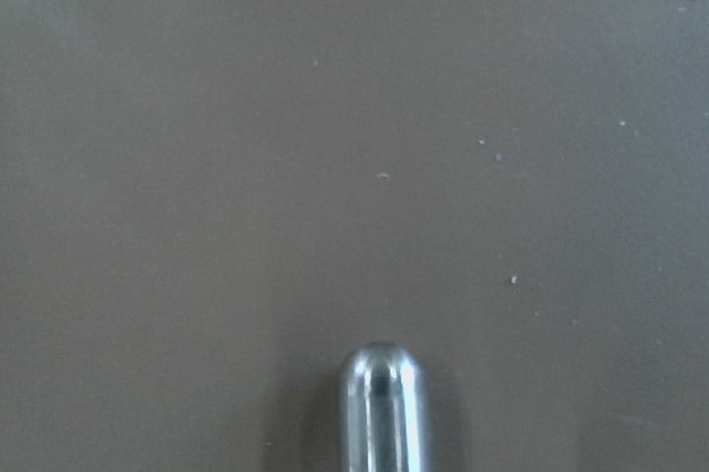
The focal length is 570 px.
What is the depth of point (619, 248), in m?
0.170
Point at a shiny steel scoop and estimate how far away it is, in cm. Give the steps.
Location: (384, 433)
Edges: (340, 434), (428, 430)
Size in pixels = √((428 − 340)² + (434 − 430)²) = 88 px
True size ≈ 2.4 cm
Distance = focal length × true size / size in pixels = 570 × 2.4 / 88 = 15.5 cm
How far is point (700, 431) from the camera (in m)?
0.162
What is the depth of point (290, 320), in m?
0.170
